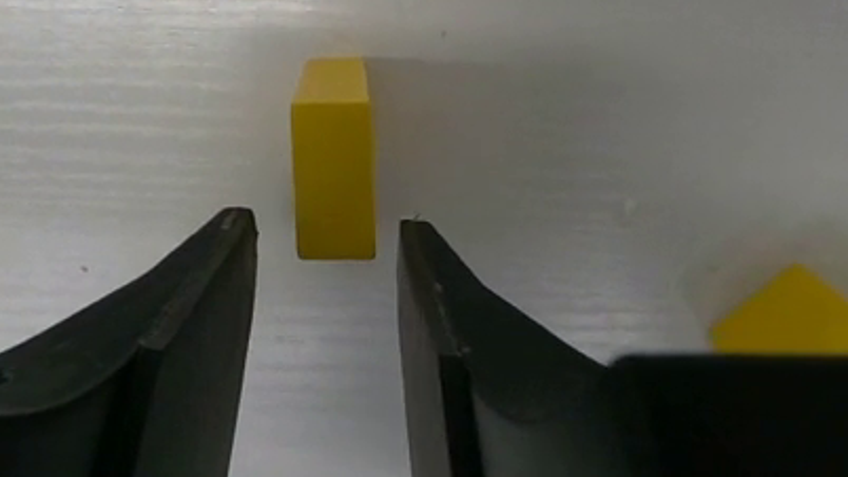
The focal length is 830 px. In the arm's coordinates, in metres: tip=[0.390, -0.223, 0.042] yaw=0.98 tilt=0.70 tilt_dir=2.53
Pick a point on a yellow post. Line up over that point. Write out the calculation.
Yellow post: at (336, 157)
Going straight down, the gripper lands at: (320, 233)
Gap right in the picture ≈ 0.003 m
Gap up in the picture ≈ 0.019 m
Picture right, in the arm's axes = (cos(yaw), sin(yaw)) = (cos(0.98), sin(0.98)) = (0.557, 0.830)
Picture up, in the arm's axes = (-sin(yaw), cos(yaw)) = (-0.830, 0.557)
Move = gap right × picture right + gap up × picture up = 0.003 × (0.557, 0.830) + 0.019 × (-0.830, 0.557) = (-0.014, 0.013) m
Goal = tip + move = (0.390, -0.223) + (-0.014, 0.013) = (0.376, -0.210) m
Distance to move = √((-0.014)² + 0.013²) = 0.019 m
Lined up before moving (within 0.02 m)? 0.019 < 0.02, so yes
